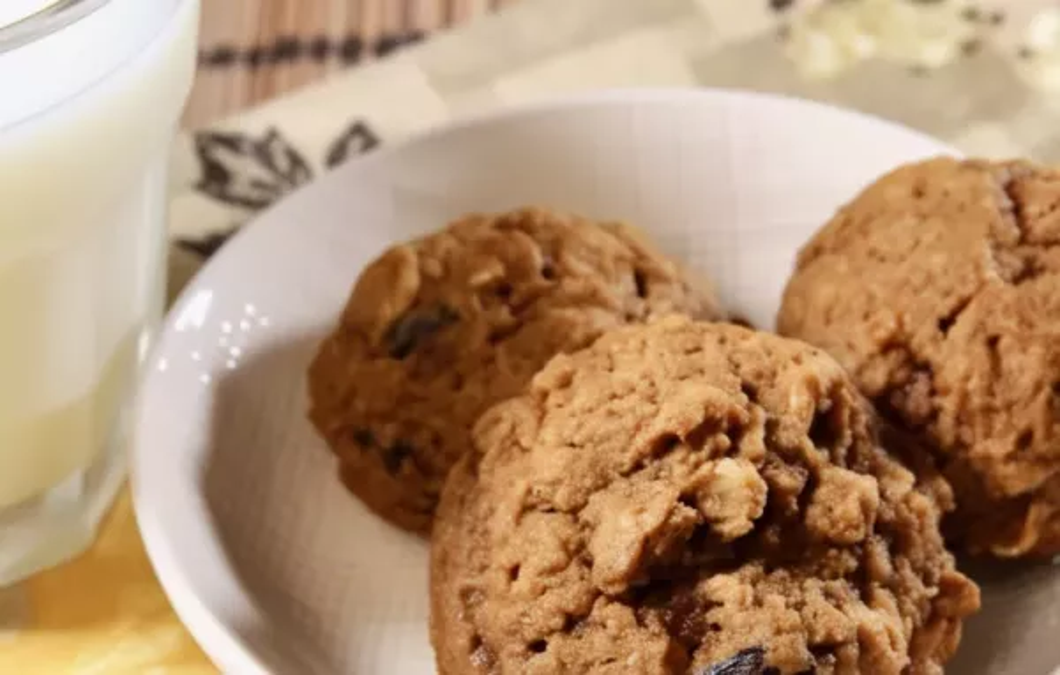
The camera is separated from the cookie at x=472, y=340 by 33.1 centimeters.
